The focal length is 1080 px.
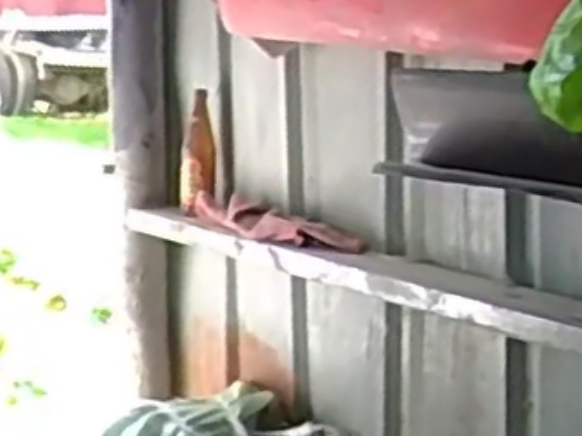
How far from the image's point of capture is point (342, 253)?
1.738 meters

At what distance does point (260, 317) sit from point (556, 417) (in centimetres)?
70.0

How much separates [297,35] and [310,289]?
466 millimetres

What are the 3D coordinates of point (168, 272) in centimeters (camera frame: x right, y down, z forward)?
(-25.6, 11.4, 230.4)

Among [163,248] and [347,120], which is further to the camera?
[163,248]

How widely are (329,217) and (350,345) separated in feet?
0.732

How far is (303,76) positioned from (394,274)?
44.9 cm

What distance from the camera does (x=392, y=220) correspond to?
1722mm

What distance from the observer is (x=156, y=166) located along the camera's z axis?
2200 millimetres

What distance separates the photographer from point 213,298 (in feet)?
7.201

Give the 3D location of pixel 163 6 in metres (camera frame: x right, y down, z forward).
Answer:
(-0.256, -0.427, 2.179)

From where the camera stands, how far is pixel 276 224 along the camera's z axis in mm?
1842

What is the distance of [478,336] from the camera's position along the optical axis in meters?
1.615

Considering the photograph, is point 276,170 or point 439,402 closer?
point 439,402

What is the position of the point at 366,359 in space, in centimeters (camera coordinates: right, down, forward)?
(12.8, 23.8, 182.3)

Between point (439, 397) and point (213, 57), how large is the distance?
0.821m

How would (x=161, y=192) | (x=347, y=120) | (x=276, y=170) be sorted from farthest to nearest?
(x=161, y=192) → (x=276, y=170) → (x=347, y=120)

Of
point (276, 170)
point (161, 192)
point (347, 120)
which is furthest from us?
point (161, 192)

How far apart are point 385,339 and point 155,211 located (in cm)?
61.5

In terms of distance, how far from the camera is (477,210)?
1592mm

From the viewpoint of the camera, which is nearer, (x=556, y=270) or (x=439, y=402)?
(x=556, y=270)

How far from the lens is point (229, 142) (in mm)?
2086

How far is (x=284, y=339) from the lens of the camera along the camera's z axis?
198.6 cm
